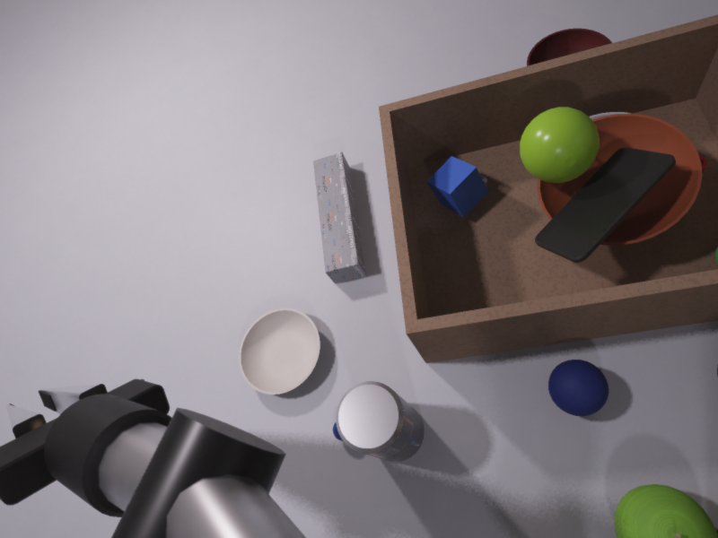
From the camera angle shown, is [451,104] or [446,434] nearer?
[446,434]

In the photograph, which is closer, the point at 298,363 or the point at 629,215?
the point at 629,215

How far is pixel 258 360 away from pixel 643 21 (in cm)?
71.9

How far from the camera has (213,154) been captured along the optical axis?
2.748ft

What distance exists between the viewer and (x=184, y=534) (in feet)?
0.687

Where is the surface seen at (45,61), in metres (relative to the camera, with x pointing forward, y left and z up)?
(1.123, 0.719, 0.476)

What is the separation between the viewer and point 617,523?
43.3 cm

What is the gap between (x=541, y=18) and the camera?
29.73 inches

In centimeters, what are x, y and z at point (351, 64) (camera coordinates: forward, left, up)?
(83.3, 1.3, 34.9)

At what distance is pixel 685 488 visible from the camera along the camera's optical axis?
1.527 feet

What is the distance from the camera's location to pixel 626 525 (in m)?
0.422

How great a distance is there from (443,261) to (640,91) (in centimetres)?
31.9

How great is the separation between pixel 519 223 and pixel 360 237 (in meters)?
0.211

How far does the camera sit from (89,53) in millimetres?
1083

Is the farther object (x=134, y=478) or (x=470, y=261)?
(x=470, y=261)

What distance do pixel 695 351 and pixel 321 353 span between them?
41.6 cm

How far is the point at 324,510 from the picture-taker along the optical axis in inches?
21.62
